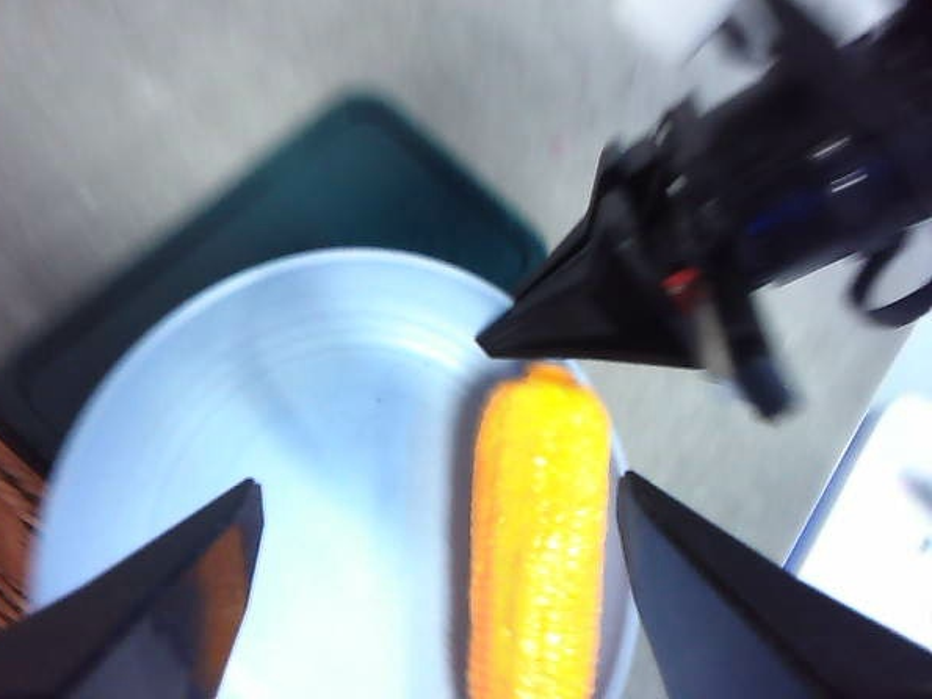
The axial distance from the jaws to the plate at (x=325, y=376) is 14.9 cm.
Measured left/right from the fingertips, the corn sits 3.5 cm right.
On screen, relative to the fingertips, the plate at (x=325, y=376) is higher.
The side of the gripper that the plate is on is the left.
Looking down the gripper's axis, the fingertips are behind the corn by 11.4 cm.
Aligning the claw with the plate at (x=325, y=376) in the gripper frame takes 4.7 cm left and 4.6 cm down.
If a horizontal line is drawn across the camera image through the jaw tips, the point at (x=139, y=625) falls below it.
